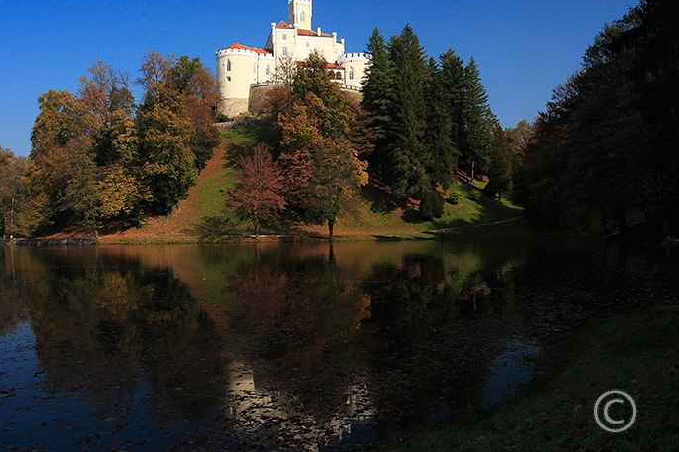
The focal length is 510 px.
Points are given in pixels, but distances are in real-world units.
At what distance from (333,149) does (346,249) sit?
47.8 ft

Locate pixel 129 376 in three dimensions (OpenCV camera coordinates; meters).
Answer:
(-4.40, 3.16, 10.52)

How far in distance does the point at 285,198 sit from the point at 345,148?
853 cm

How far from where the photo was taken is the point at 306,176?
54.2 meters

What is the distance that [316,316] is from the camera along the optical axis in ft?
52.4

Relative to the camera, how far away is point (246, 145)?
71361 mm

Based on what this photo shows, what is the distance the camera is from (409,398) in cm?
907

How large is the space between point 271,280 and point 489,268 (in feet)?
37.6

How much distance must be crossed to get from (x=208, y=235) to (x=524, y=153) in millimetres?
39563

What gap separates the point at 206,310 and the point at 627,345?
1249cm

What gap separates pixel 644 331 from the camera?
1169cm

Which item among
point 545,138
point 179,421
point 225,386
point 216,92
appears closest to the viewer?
point 179,421

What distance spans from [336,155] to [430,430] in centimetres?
4525

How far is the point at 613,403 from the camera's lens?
699cm

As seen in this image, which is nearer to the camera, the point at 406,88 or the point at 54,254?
the point at 54,254

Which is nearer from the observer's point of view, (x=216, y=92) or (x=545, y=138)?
(x=545, y=138)

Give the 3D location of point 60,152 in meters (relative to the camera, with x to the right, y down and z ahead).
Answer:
(-32.45, -8.52, 58.85)

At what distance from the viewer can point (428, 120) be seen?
64.5 m

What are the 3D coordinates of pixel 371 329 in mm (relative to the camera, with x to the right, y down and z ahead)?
(898, 2923, 14267)

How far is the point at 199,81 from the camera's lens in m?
69.0

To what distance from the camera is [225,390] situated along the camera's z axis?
9.63 m

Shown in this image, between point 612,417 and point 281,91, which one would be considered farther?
point 281,91

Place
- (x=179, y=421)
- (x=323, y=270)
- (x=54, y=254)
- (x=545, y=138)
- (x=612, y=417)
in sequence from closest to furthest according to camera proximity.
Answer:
(x=612, y=417), (x=179, y=421), (x=323, y=270), (x=54, y=254), (x=545, y=138)
